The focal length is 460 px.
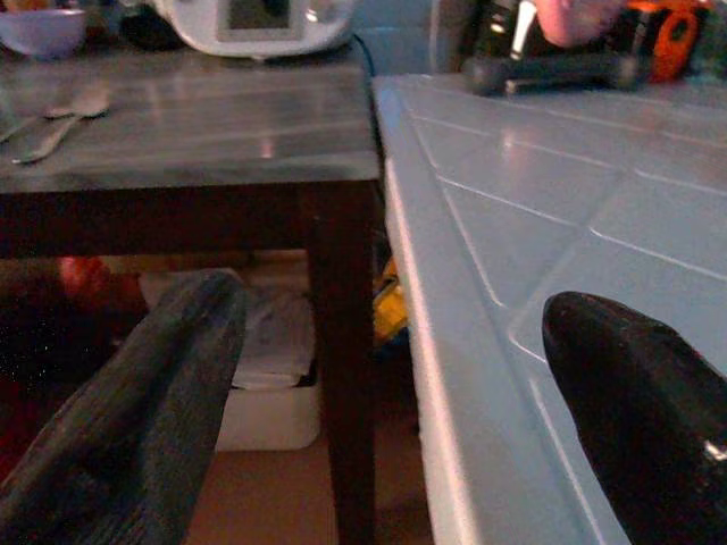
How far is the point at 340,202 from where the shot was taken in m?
0.375

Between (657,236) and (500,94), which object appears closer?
(657,236)

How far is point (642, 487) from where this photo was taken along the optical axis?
0.069 metres

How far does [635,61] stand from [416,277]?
449 mm

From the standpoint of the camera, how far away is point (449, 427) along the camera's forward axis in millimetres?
146

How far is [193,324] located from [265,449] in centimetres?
98.1

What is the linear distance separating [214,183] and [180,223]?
0.052 m

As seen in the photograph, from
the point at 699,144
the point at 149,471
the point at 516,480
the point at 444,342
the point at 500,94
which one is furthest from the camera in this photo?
the point at 500,94

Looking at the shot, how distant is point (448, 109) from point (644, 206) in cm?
24.8

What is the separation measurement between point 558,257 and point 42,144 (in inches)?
16.52

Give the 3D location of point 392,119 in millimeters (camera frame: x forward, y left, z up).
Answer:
(446, -24, 147)

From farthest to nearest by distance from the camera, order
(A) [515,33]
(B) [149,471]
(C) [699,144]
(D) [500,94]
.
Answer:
1. (A) [515,33]
2. (D) [500,94]
3. (C) [699,144]
4. (B) [149,471]

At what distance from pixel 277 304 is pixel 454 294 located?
751 millimetres

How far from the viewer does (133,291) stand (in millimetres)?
1027

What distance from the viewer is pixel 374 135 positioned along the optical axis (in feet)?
1.335

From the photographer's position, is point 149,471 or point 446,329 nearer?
point 149,471

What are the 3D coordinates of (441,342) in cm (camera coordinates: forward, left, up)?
(17.9, -2.9, -2.8)

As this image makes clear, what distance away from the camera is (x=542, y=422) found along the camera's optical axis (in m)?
0.145

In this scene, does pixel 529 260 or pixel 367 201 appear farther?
pixel 367 201

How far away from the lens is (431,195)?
0.966 feet

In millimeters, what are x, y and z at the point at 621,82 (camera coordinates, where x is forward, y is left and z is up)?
(510, -283, 210)

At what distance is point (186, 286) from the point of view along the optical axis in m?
0.088

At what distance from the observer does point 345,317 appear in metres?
0.464
